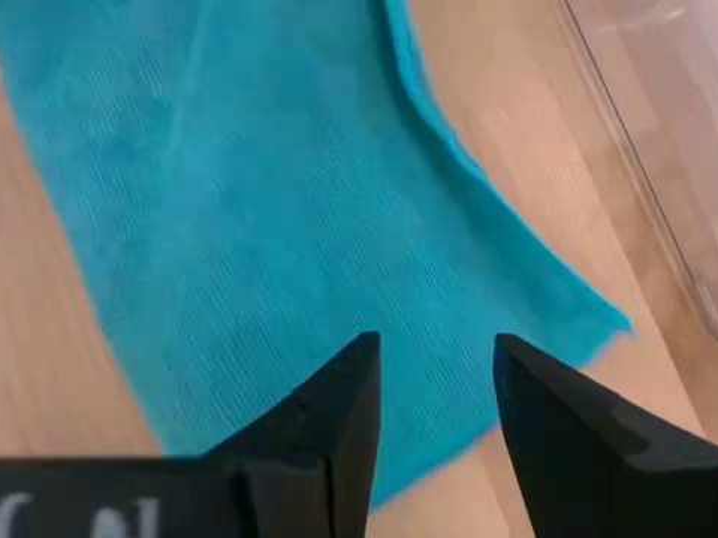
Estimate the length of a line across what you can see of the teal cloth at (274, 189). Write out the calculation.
Real size ≈ 14.7 cm
Edge pixels: (98, 313), (425, 84)
Size in pixels = √((425 - 98)² + (313 - 84)²) = 399 px
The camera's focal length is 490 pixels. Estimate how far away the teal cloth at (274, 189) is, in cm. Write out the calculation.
Distance = focal length · real size / size in pixels = 490 · 14.7 / 399 = 18.1 cm
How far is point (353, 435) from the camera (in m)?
0.069
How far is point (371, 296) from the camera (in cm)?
17.7
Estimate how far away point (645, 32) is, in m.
0.232
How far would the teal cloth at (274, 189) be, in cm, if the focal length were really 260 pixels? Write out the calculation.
Distance = focal length · real size / size in pixels = 260 · 14.7 / 399 = 9.6 cm
